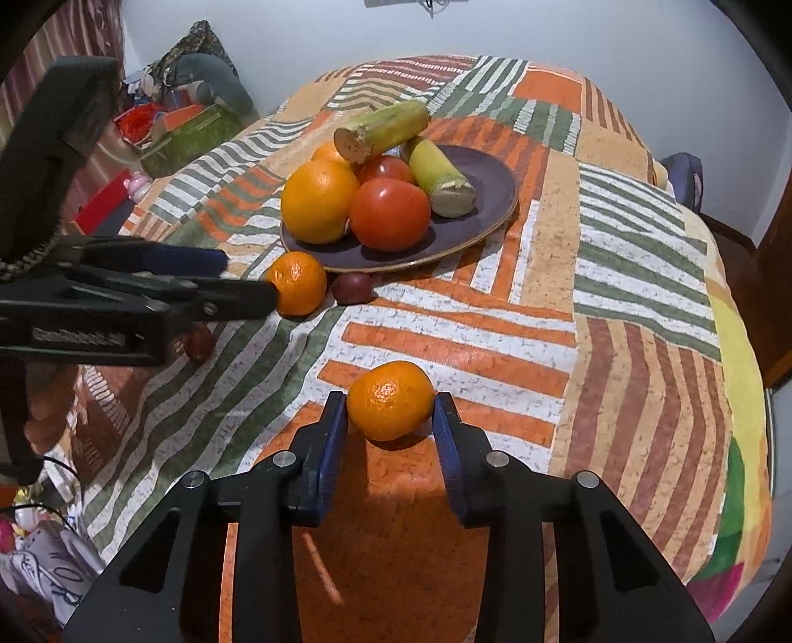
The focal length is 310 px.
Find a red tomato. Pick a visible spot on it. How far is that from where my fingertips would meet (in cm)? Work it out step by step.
Where the fingertips would meet: pixel (390, 412), depth: about 12.9 cm
Red tomato: pixel (389, 213), depth: about 16.9 cm
Forward = object depth - fingertip depth = 16.9 - 12.9 = 4.0 cm
Right of the fingertips: about 0.0 cm
Down from the fingertips: about -10.3 cm
Straight-line distance = sqrt(forward^2 + right^2 + down^2) = sqrt(4.0^2 + 0.0^2 + (-10.3)^2) = 11.0 cm
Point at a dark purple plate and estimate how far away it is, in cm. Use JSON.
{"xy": [493, 181], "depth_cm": 21.1}
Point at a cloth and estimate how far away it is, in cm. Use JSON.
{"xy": [587, 333], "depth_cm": 13.0}
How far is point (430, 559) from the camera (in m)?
0.091
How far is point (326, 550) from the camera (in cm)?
9.3
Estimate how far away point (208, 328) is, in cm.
18.2
